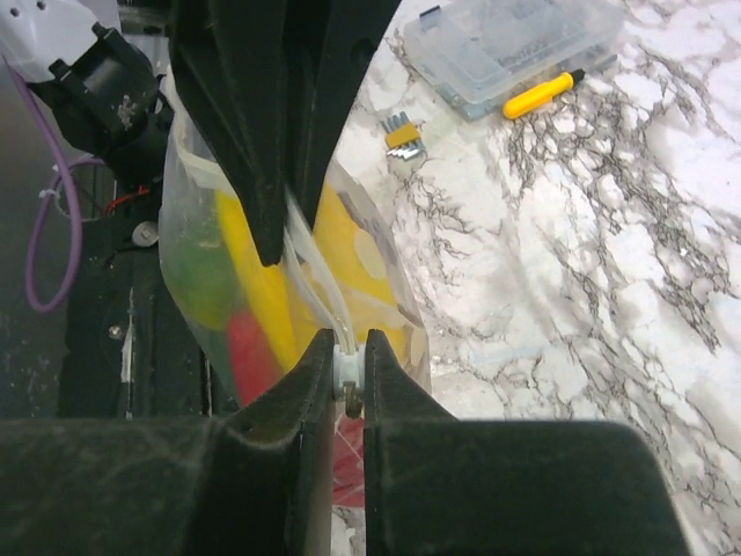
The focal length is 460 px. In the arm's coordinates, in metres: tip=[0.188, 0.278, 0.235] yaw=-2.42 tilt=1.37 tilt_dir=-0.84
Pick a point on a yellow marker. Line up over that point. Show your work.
Yellow marker: at (541, 93)
Spot straight below the gripper: (386, 445)
Offset right in the image ≈ 0.171 m
Offset up in the image ≈ 0.341 m
Image right, in the arm's axes = (cos(yaw), sin(yaw)) = (cos(-2.42), sin(-2.42)) = (-0.751, -0.661)
Image up, in the arm's axes = (-sin(yaw), cos(yaw)) = (0.661, -0.751)
Move = offset right · image right + offset up · image up = 0.171 · (-0.751, -0.661) + 0.341 · (0.661, -0.751) = (0.097, -0.369) m
Target = tip + move = (0.188, 0.278) + (0.097, -0.369) = (0.285, -0.091) m
Distance to move = √(0.097² + (-0.369)²) = 0.382 m
Lined up before moving (within 0.02 m)? 0.382 ≥ 0.02, so no
